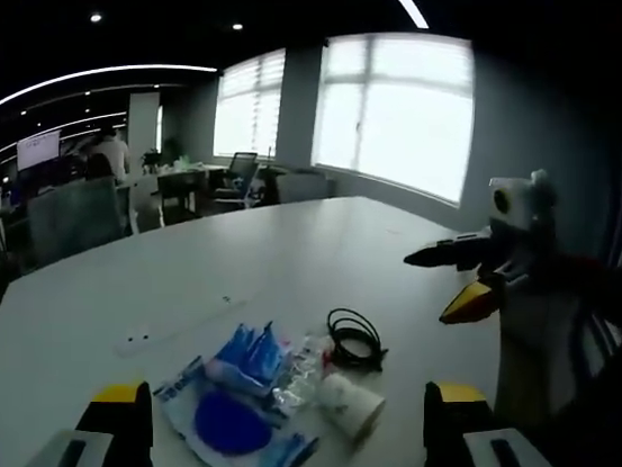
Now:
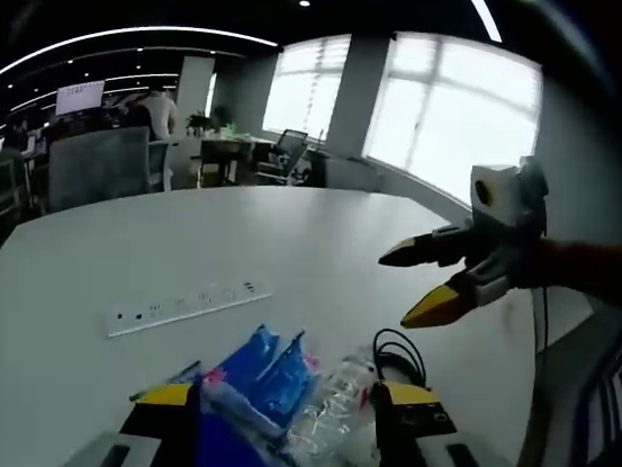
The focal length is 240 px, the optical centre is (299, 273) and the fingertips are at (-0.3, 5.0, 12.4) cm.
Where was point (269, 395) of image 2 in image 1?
[254, 369]
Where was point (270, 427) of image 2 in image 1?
[260, 389]
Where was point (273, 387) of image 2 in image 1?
[256, 363]
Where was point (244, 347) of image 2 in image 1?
[231, 340]
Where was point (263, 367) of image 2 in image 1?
[246, 350]
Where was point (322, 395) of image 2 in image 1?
[292, 361]
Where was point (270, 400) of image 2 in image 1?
[255, 372]
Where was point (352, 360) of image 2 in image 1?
[312, 334]
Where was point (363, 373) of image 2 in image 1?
[323, 342]
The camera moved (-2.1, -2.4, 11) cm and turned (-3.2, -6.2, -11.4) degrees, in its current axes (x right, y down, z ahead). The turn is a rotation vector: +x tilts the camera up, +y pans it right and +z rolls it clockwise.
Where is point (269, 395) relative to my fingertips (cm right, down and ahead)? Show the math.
Match in image 1: (254, 369)
Lens distortion: too large to triangulate
Depth by eye ≈ 23.2 cm
Right of the camera ≈ -3.2 cm
Down from the camera ≈ 13.1 cm
From the fingertips = (right, down, depth) − fingertips = (-3.2, 13.1, 23.2) − (-0.3, 5.0, 12.4) = (-2.9, 8.1, 10.8) cm
Would the fingertips close on that exact spot? no
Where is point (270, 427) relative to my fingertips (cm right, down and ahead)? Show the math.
Match in image 1: (260, 389)
Lens distortion: too large to triangulate
Depth by eye ≈ 21.2 cm
Right of the camera ≈ -3.0 cm
Down from the camera ≈ 16.0 cm
From the fingertips = (right, down, depth) − fingertips = (-3.0, 16.0, 21.2) − (-0.3, 5.0, 12.4) = (-2.7, 11.0, 8.8) cm
Would the fingertips close on that exact spot? no
